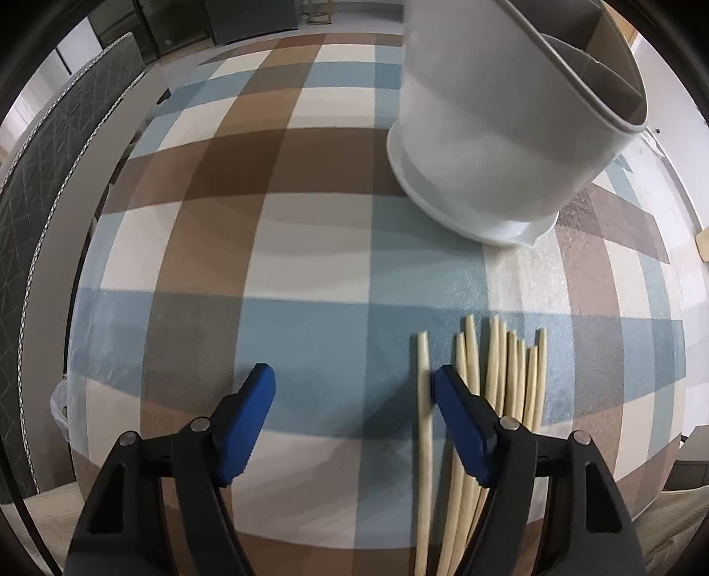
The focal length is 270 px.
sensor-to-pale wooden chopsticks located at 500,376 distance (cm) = 12.2
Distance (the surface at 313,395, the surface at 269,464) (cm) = 4.3
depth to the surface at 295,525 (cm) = 10.1
